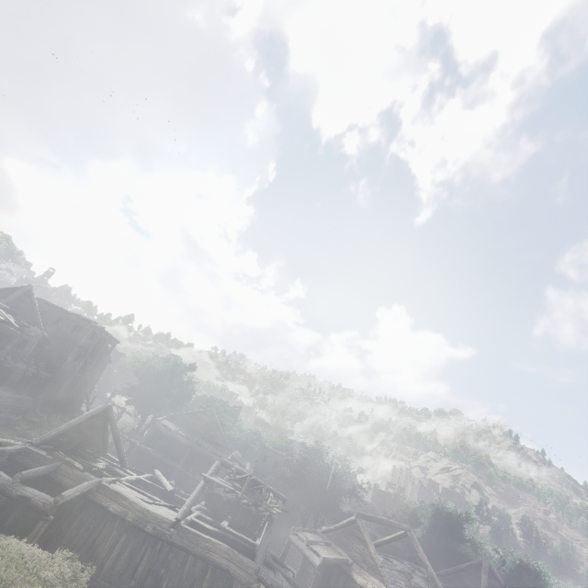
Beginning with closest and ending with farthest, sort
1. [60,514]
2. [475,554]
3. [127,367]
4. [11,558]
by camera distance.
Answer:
[11,558] < [60,514] < [475,554] < [127,367]

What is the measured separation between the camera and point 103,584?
43.1 ft

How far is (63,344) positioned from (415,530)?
44.3 meters

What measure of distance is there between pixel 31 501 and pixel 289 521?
34.2 m

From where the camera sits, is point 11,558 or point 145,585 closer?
point 11,558

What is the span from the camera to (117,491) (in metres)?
15.0

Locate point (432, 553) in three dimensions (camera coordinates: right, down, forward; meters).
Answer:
(15.90, 29.85, 33.81)

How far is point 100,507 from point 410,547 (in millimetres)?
39206

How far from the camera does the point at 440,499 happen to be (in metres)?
37.4

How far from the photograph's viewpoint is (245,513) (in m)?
21.2

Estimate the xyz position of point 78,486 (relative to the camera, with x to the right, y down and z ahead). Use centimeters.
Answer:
(-1023, 914, 1396)

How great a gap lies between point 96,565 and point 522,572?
47315 millimetres

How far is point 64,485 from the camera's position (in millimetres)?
14844

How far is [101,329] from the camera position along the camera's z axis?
36.1m

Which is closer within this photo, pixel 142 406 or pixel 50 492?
pixel 50 492

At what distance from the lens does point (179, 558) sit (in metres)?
13.9

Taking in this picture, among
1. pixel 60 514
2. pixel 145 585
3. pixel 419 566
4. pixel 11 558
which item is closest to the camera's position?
pixel 11 558

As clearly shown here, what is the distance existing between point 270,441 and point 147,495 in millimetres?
65347

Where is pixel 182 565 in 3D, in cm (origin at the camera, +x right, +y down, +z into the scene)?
(-523, 1272, 1377)

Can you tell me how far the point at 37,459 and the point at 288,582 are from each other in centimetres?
1453

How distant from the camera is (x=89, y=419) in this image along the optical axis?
20.3 metres

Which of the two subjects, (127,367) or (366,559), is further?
(127,367)

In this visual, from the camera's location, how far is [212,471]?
18969mm
